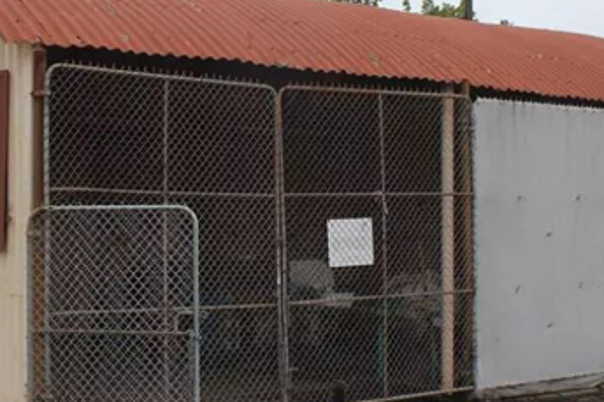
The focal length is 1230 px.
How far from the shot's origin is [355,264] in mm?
10081

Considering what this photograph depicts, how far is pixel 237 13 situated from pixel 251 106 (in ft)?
3.18

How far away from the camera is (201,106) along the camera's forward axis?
10654mm

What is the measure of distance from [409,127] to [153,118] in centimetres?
235

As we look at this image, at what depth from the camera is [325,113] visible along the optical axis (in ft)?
39.9

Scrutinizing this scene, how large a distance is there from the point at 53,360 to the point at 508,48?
21.7 ft

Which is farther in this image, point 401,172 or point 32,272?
point 401,172

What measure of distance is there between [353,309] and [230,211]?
1500 mm

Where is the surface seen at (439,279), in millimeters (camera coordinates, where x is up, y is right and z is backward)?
(-714, 1246, -11212)

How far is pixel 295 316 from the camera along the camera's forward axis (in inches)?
457

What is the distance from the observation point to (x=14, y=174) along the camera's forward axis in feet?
28.6

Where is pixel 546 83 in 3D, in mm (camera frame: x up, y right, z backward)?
(1189, 2470, -12487)

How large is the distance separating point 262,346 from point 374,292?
1701 millimetres

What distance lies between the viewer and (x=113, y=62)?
10.1 m

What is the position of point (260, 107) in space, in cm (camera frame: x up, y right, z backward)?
(87, -38, -1141)

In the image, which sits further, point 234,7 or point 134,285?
point 234,7

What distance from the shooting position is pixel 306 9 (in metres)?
11.9

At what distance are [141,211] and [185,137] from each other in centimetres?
138

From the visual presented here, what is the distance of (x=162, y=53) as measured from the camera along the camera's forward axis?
924 cm

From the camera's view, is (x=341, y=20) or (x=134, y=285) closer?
(x=134, y=285)

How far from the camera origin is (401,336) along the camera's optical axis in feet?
36.0
